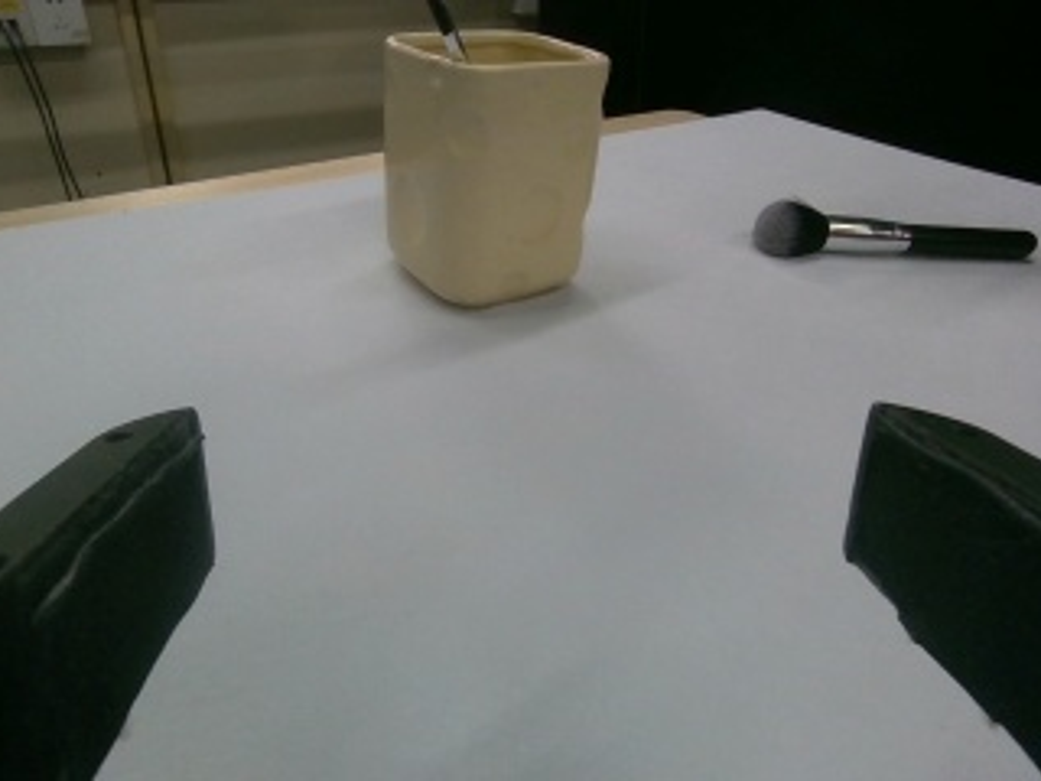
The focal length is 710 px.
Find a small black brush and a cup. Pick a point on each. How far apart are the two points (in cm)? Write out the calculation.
Small black brush: pixel (801, 232), depth ≈ 39.3 cm
Cup: pixel (496, 118), depth ≈ 27.9 cm
Difference in the image plane ≈ 17.8 cm
Depth difference = 39.3 − 27.9 = 11.4 cm
Straight-line distance = √(difference in the image plane² + depth difference²) = √(17.8² + 11.4²) = 21.1 cm
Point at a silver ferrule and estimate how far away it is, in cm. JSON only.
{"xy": [857, 235], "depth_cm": 40.1}
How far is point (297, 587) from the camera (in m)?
0.20
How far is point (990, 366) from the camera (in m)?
0.32
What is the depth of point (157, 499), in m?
0.08
